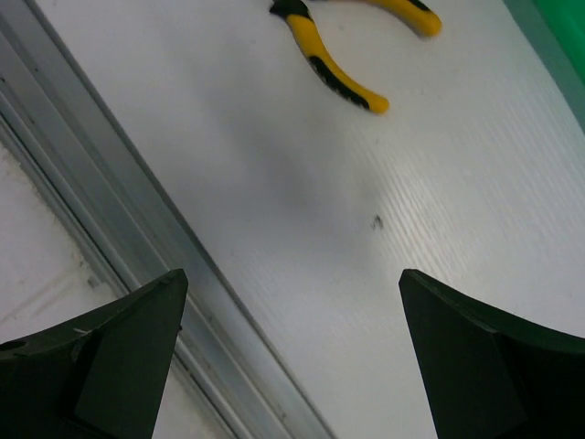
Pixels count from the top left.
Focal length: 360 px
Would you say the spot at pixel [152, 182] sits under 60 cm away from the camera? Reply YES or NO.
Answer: YES.
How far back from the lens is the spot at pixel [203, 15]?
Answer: 23.4 cm.
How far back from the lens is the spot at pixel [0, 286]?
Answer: 27.7 cm.
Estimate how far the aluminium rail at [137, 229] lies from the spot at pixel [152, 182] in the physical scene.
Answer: 3.9 cm.
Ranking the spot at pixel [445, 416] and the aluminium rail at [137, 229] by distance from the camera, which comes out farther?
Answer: The aluminium rail at [137, 229].
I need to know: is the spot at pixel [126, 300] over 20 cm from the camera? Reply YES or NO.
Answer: NO.
